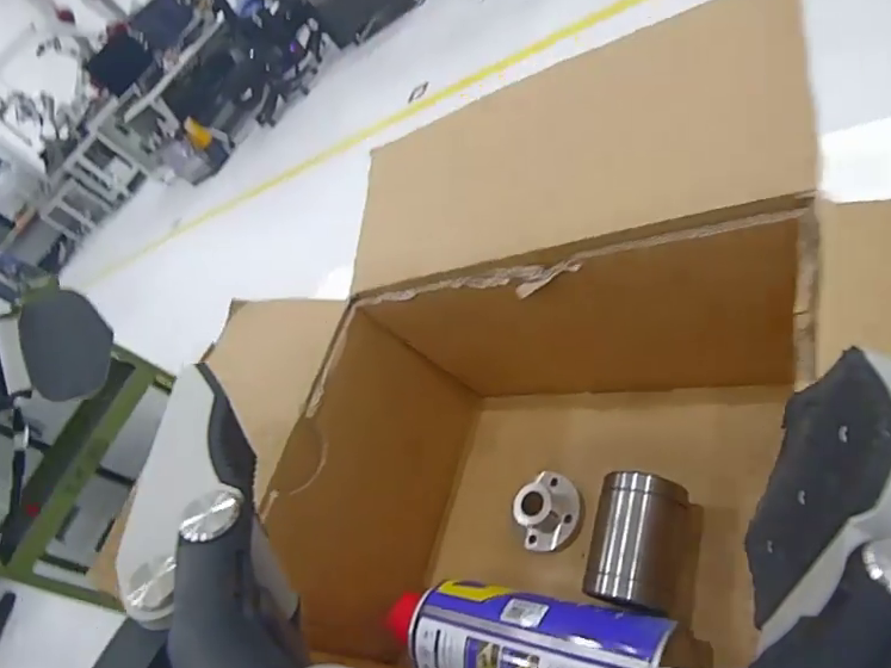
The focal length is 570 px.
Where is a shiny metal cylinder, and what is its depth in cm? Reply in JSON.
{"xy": [639, 533], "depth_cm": 31.7}
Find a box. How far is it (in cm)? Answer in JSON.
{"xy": [602, 267], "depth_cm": 29.9}
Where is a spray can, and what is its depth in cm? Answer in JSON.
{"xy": [496, 648], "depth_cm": 30.8}
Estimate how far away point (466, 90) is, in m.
2.57
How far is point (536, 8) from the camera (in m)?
2.61
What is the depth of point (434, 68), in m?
2.96
